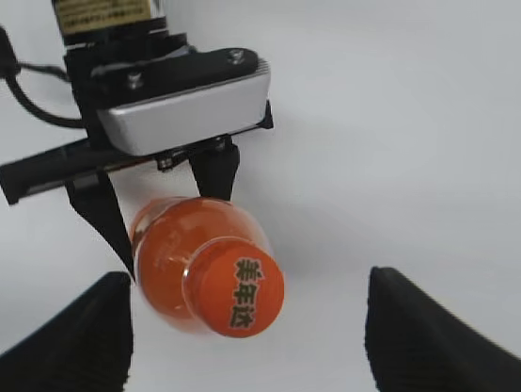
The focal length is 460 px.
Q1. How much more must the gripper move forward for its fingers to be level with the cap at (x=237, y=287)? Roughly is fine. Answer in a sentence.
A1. That'd be 0.02 meters.

